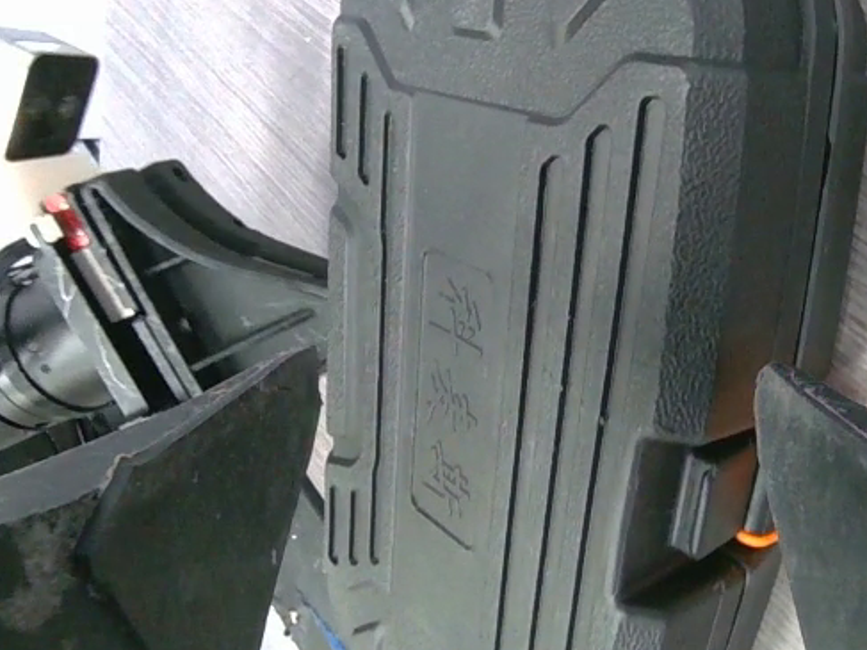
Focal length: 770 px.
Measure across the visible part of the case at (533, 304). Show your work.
Real span ≈ 14.0 cm
Edge pixels: (332, 287), (834, 331)
Span in the image = √((834 − 332)² + (331 − 287)²) = 504 px
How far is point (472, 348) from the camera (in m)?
0.192
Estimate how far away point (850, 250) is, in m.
0.189
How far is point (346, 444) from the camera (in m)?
0.244
